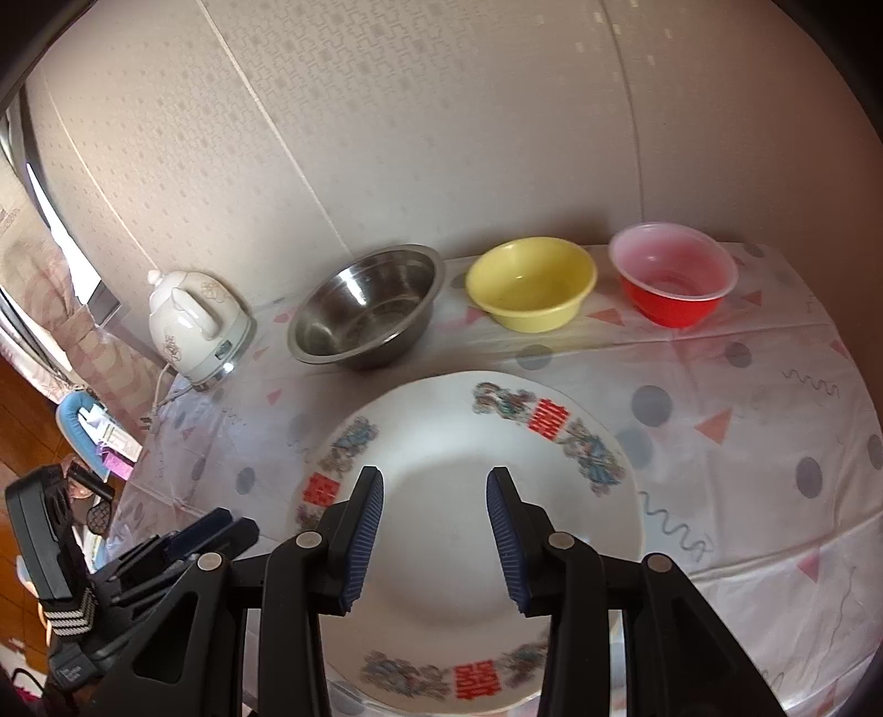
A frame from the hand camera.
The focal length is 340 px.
the red bowl at x=676, y=272 is the destination; in depth from the camera, the steel bowl at x=369, y=312 goes closer
If the robot picked up the white ceramic kettle at x=200, y=327, it would carry it to the yellow bowl at x=535, y=282 by moving it to the right in the frame.
The horizontal direction the white plate at x=434, y=636 must move in the image to reach the red bowl at x=676, y=272 is right.
